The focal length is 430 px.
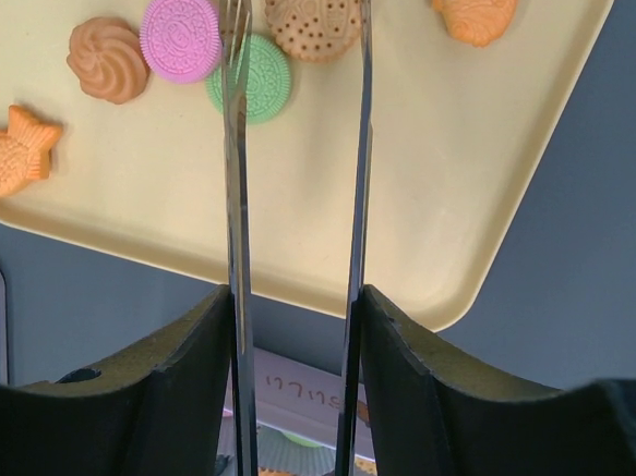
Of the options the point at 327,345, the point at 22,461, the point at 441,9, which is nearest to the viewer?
the point at 22,461

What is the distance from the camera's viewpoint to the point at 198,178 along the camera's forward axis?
0.793 ft

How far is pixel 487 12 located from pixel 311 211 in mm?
129

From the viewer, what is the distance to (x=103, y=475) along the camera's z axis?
55 millimetres

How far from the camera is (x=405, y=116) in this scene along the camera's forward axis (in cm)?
22.3

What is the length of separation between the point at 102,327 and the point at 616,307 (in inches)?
12.83

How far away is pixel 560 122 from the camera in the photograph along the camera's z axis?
8.69 inches

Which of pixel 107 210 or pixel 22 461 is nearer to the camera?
pixel 22 461

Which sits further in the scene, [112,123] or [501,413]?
[112,123]

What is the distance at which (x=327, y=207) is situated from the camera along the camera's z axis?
0.24 metres

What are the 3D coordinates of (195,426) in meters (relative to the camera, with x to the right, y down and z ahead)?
(-0.026, 0.041, 0.091)

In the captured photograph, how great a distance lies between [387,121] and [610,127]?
0.372 ft

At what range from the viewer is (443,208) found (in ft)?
0.79

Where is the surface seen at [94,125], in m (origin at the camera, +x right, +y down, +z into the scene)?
(-0.125, -0.063, 0.234)

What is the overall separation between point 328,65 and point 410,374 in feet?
0.58

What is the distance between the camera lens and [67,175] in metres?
0.24

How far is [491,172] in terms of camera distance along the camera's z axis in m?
0.23
